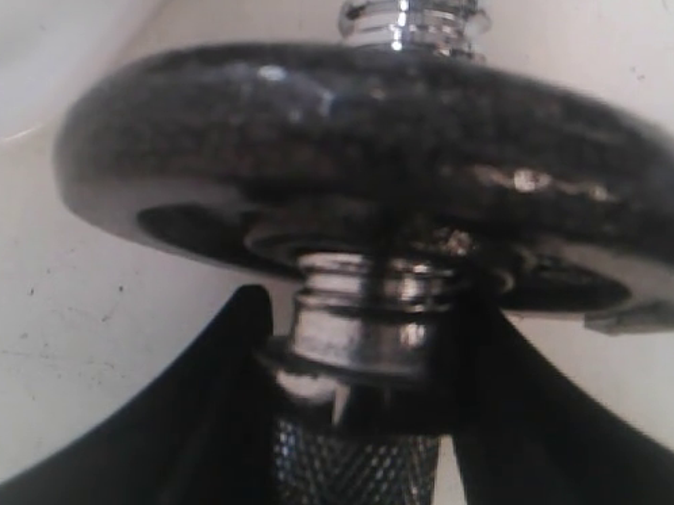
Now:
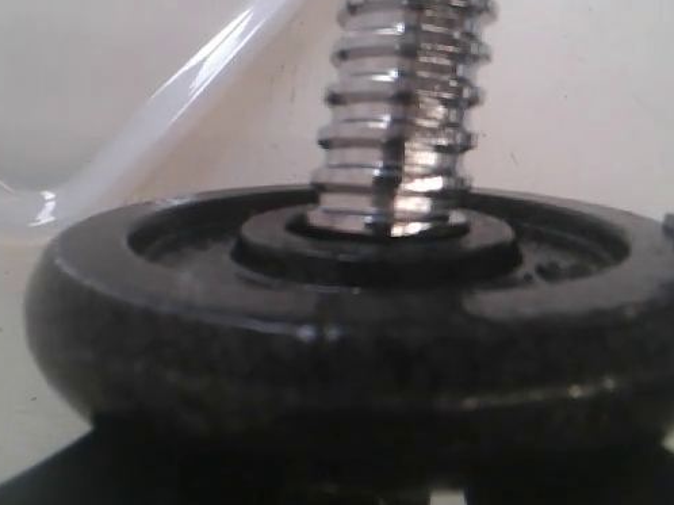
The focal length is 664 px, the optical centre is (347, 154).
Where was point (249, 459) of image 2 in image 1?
on the gripper
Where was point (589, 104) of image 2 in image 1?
out of view
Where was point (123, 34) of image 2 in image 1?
out of view
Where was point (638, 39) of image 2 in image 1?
out of view
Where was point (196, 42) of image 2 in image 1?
out of view
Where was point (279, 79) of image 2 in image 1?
out of view
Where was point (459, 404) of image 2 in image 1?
on the gripper
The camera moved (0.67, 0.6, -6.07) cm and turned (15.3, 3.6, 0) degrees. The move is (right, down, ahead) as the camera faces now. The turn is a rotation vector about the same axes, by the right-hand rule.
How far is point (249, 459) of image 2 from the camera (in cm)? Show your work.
Match in image 1: it moves with the camera, so can't triangulate
Estimated depth ≈ 6.7 cm
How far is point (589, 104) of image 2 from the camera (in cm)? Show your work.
Match in image 1: out of view, so can't triangulate
Estimated depth ≈ 24.2 cm
